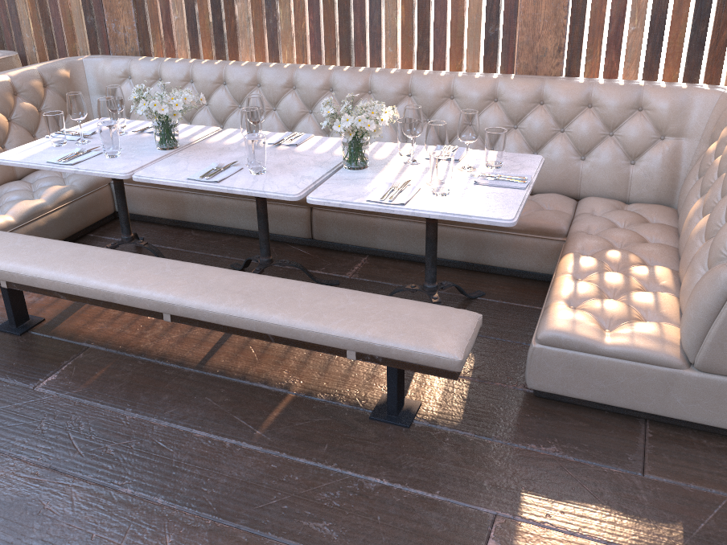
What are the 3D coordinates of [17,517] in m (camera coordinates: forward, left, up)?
(2.17, 1.05, -0.74)

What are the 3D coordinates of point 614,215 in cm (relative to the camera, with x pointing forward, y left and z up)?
(341, -120, 28)

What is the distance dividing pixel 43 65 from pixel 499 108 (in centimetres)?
285

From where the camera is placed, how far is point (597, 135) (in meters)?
3.58

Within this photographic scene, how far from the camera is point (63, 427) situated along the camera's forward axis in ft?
8.36

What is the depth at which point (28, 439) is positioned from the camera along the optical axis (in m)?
2.49

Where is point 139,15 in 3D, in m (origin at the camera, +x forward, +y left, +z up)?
(4.57, 1.47, 1.69)

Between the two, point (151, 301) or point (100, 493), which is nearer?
point (100, 493)

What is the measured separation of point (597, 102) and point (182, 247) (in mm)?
2330

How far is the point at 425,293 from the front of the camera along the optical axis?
340 cm

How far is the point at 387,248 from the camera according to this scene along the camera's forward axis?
12.1 ft

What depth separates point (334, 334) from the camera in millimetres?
2360

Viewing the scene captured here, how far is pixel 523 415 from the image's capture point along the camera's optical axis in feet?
8.43

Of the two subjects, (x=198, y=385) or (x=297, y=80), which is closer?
(x=198, y=385)

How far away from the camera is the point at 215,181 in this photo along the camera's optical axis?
2.86 m

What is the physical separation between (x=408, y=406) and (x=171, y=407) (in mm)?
873

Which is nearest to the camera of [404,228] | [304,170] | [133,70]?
[304,170]

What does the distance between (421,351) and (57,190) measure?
2.59 m

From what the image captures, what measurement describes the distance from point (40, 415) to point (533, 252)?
2.23 metres

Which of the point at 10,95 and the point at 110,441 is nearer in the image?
the point at 110,441

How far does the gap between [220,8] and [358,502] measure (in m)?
3.28

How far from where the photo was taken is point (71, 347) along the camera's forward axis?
3.02 metres

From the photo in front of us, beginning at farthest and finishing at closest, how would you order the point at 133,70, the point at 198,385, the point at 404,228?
1. the point at 133,70
2. the point at 404,228
3. the point at 198,385
